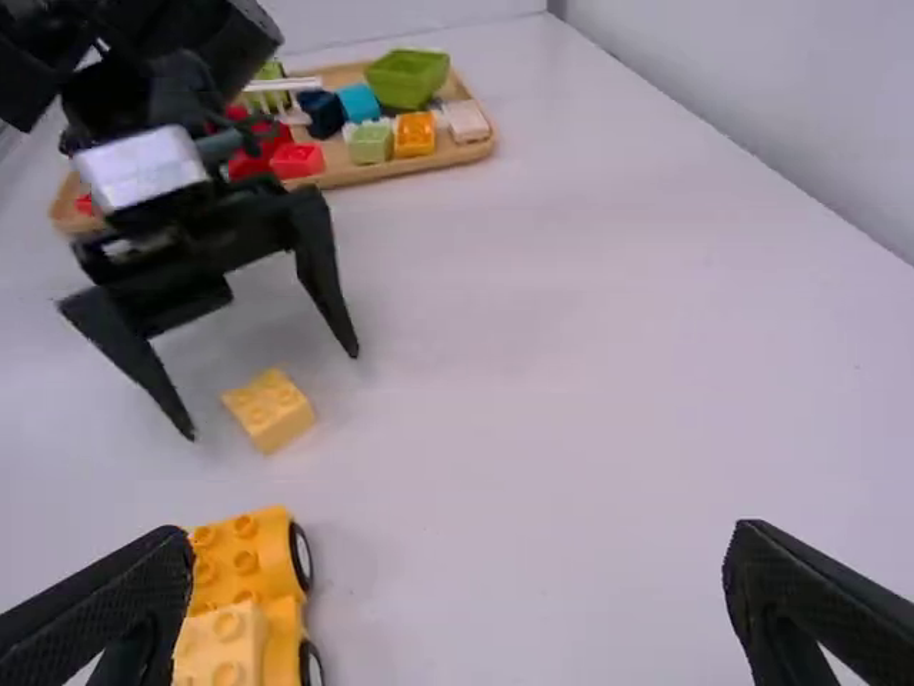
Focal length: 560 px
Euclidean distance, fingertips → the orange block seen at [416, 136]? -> Approx. 444 mm.
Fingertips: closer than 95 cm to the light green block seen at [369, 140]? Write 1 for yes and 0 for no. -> 1
